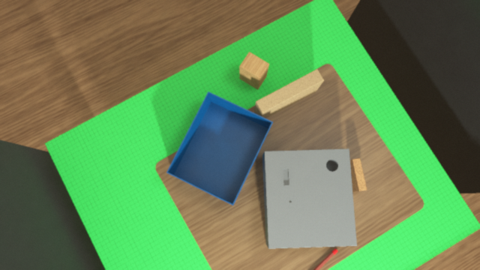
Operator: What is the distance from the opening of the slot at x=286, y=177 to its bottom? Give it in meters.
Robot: 0.005
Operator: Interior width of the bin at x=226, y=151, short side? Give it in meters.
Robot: 0.155
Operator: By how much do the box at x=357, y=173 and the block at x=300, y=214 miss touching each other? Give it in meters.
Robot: 0.015
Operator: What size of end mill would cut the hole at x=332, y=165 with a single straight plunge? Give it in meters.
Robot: 0.026
